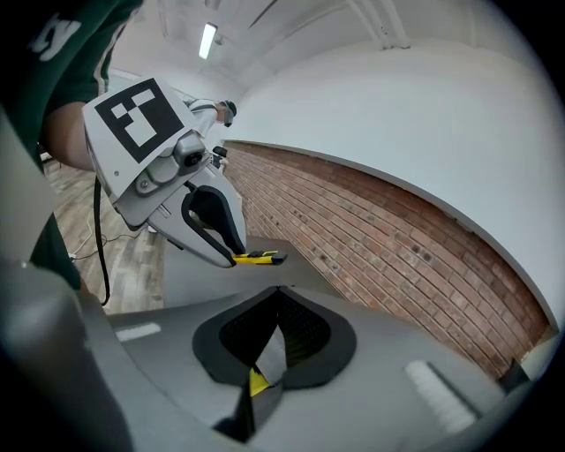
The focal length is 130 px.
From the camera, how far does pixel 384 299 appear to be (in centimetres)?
53.9

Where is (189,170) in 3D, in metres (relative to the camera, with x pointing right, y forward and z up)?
(-0.092, 0.111, 0.051)

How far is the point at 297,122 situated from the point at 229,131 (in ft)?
7.952

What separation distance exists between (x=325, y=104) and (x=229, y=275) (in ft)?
4.492

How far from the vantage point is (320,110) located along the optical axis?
90.2 cm

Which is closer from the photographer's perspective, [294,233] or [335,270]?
[335,270]

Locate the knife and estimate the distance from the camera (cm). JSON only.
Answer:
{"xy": [256, 258], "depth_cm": 12.7}

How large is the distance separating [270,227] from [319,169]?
2.176ft

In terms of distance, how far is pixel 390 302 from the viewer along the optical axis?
20.25 inches

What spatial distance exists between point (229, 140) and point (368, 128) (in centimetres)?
287.5

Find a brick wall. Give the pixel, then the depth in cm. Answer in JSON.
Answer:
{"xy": [397, 256], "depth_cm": 54.6}

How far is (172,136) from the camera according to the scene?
77 millimetres

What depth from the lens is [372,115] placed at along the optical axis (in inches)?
23.49

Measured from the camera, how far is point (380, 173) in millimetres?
590

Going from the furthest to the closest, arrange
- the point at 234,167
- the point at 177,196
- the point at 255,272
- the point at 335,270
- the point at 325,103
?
the point at 234,167 → the point at 325,103 → the point at 335,270 → the point at 255,272 → the point at 177,196

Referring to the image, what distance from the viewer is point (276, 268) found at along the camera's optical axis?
0.637 metres

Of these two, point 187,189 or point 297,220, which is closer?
point 187,189

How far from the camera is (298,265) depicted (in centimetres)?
78.2

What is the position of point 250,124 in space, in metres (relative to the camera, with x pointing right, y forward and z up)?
(-0.518, 1.846, 1.580)
